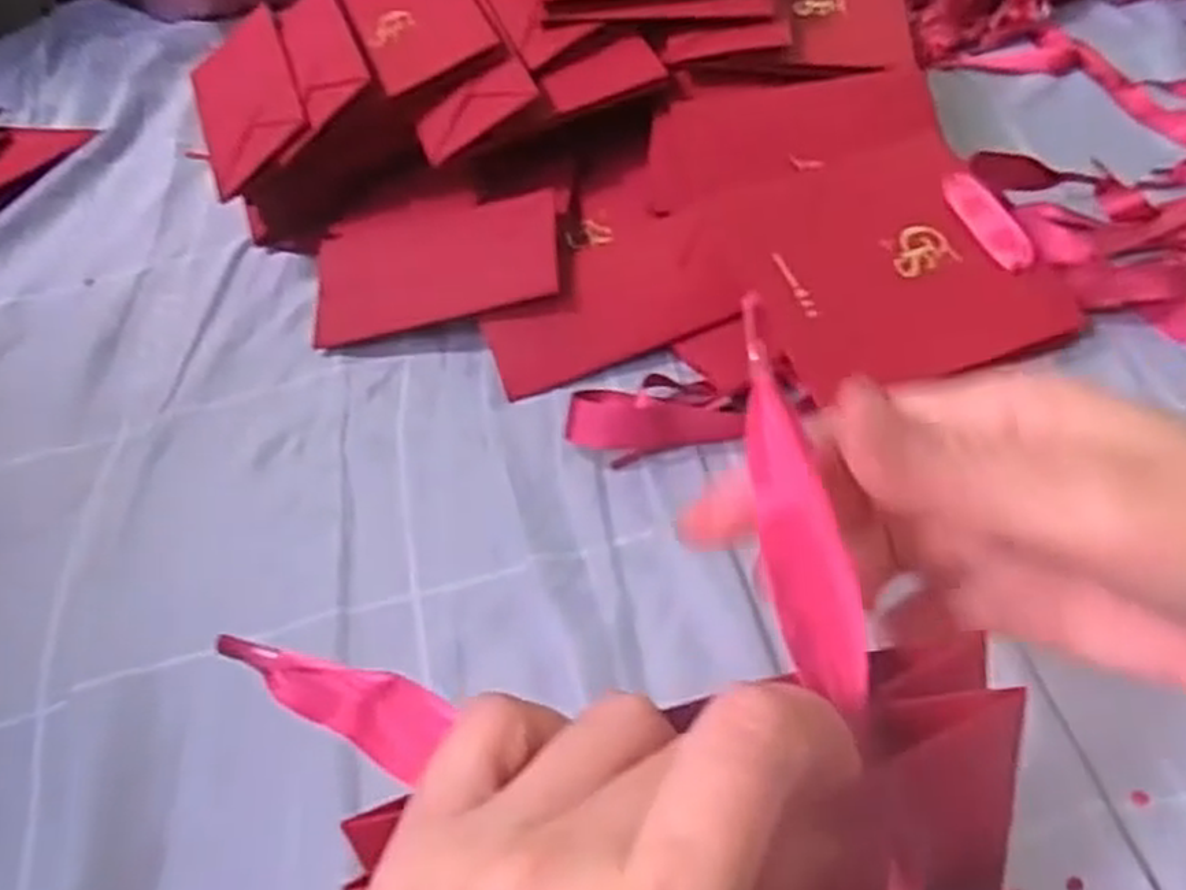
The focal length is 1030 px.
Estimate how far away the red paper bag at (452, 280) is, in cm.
55.6
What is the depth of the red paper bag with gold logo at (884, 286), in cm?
50.1
